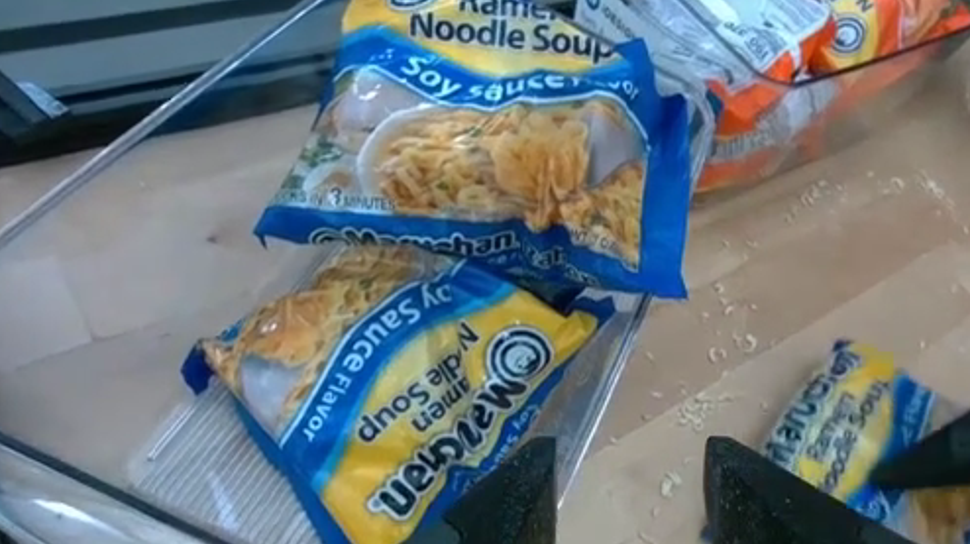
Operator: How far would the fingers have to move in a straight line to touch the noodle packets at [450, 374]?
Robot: About 0.110m.
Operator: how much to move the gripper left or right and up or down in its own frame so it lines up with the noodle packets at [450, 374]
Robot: 0.049m to the left and 0.023m down.
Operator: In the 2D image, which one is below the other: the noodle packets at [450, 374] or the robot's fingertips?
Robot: The robot's fingertips.
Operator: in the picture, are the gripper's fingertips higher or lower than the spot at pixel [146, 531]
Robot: Higher.
